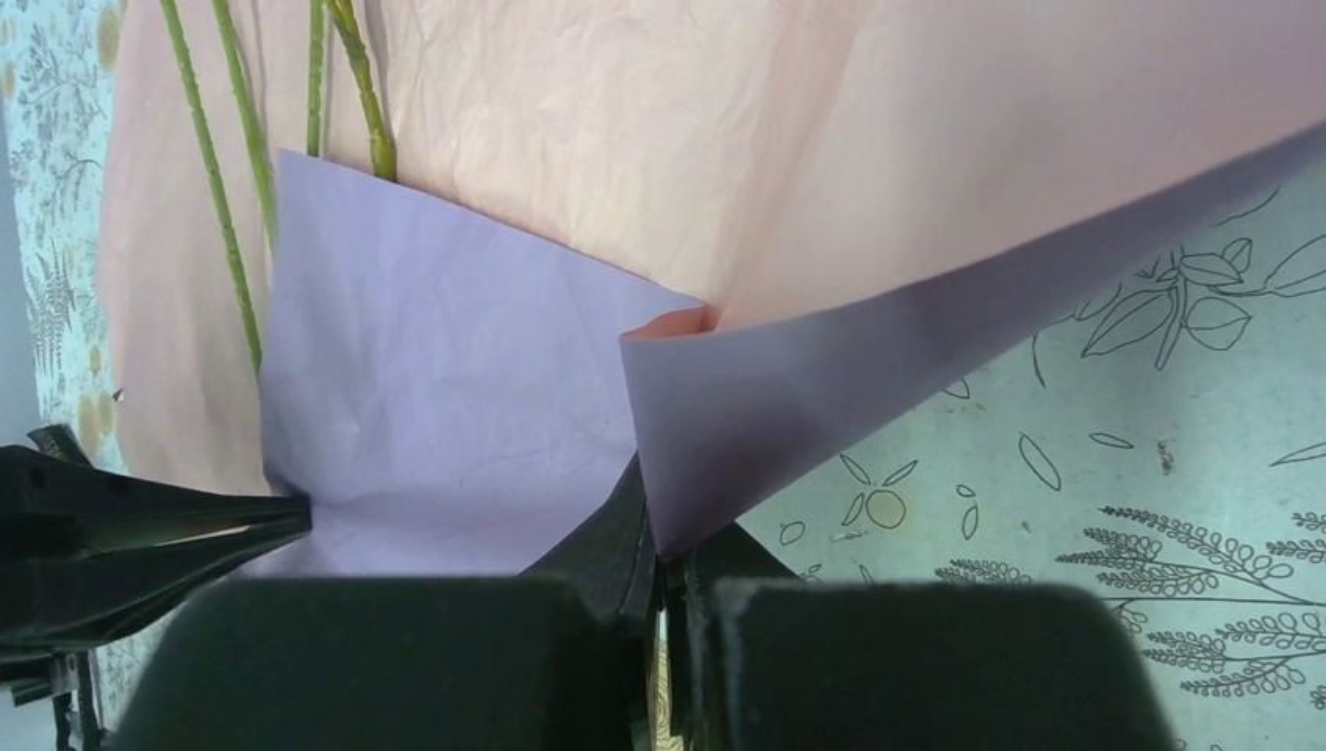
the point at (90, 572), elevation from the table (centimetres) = 9
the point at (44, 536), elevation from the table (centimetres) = 10
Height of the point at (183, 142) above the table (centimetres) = 0
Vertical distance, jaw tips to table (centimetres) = 4
